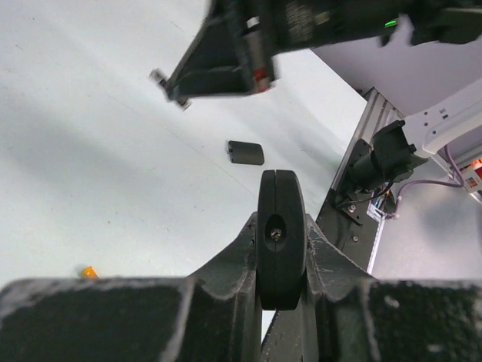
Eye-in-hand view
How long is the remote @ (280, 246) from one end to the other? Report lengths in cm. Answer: 3.8 cm.
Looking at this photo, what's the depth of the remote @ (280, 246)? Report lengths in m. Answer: 0.087 m.
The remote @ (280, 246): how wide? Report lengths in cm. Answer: 1.4 cm.
